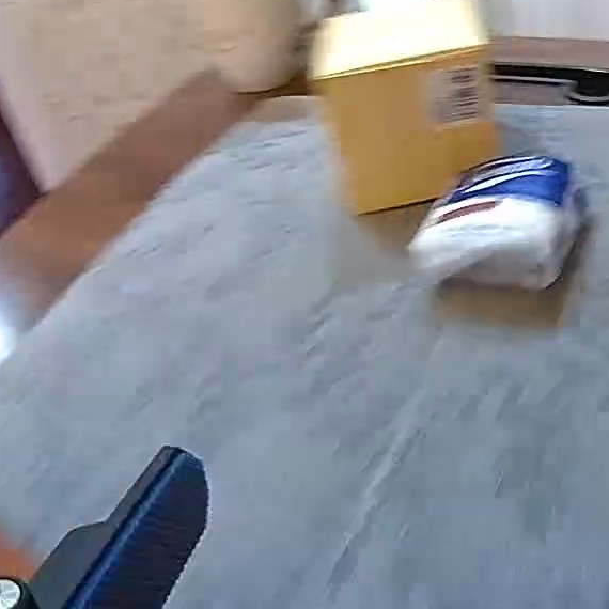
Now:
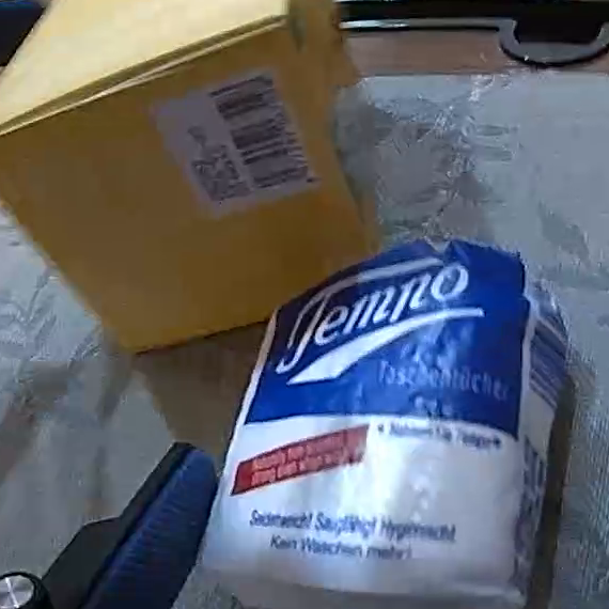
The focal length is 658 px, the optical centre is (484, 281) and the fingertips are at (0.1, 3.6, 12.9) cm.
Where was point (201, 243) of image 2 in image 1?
[421, 144]
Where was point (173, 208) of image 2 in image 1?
[414, 123]
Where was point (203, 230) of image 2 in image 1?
[424, 137]
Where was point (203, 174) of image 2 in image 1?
[433, 108]
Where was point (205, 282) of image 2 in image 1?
[415, 167]
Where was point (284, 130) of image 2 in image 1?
[475, 93]
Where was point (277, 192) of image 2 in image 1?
[466, 122]
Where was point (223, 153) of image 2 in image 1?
[446, 100]
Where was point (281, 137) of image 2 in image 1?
[473, 96]
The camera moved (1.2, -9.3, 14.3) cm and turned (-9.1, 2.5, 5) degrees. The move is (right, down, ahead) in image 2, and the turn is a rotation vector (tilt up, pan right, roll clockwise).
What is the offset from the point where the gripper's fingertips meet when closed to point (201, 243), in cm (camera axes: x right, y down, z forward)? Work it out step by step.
Match in image 1: (421, 144)
Lens distortion: large, but it has little effect on this depth
Without the rotation = (421, 144) rotated by (9.1, -2.5, -5) degrees = (371, 37)
Parallax in y = 37 - 243 = -206 px
Pixels from centre = 37 - 281 = -244 px
Depth = (focal length · move down - pixels from centre · move ahead) / parallax = (658 · (-9.3) - (-244) · 14.3) / (-206) = (-6119.4 - (-3489.2)) / (-206) = -2630.2 / (-206) = 12.8 cm
Right of the camera ≈ -5.9 cm
Down from the camera ≈ -0.8 cm
Offset = (right, down, depth) - fingertips = (-5.9, -0.8, 12.8) - (0.1, 3.6, 12.9) = (-6.0, -4.4, -0.1) cm
Between the fingers? no
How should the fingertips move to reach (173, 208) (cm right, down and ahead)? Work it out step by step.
Match in image 1: (414, 123)
Lens distortion: large, but it has little effect on this depth
Without the rotation = (414, 123) rotated by (9.1, -2.5, -5) degrees = (361, 14)
Parallax in y = 14 - 208 = -194 px
Pixels from centre = 14 - 281 = -267 px
Depth = (focal length · move down - pixels from centre · move ahead) / parallax = (658 · (-9.3) - (-267) · 14.3) / (-194) = (-6119.4 - (-3818.1)) / (-194) = -2301.3 / (-194) = 11.9 cm
Right of the camera ≈ -6.1 cm
Down from the camera ≈ -1.4 cm
Offset = (right, down, depth) - fingertips = (-6.1, -1.4, 11.9) - (0.1, 3.6, 12.9) = (-6.2, -5.0, -1.0) cm
Between the fingers? no
